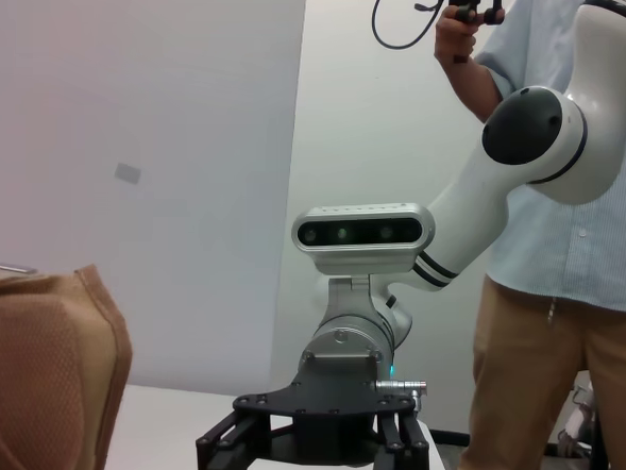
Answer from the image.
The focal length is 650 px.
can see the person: Y
